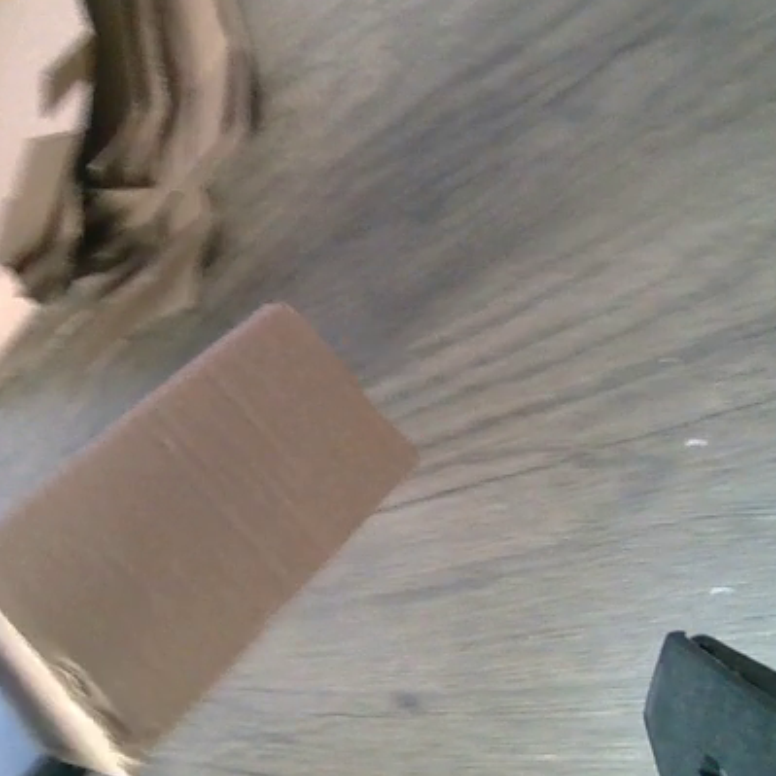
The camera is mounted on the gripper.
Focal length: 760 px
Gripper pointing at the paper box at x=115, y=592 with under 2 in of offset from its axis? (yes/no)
yes
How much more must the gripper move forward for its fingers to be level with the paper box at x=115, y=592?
The paper box at x=115, y=592: 4.2 cm.
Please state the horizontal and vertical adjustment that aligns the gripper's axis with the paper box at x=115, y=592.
It's 3.5 cm left and 2.0 cm down.
